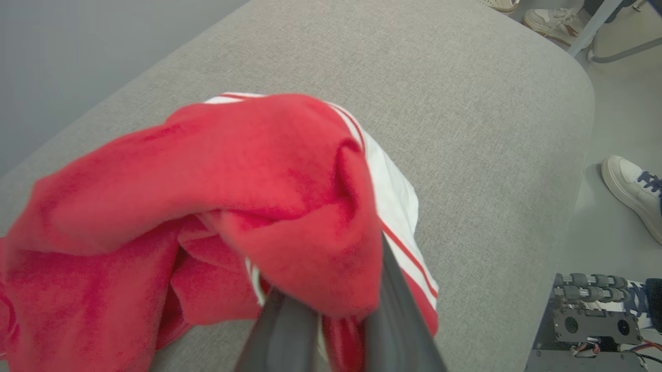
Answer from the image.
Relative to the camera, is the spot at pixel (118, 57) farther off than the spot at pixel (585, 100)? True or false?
true

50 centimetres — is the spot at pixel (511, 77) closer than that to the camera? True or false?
true

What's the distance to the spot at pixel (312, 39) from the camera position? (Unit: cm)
It's roughly 31.9 centimetres from the lens.

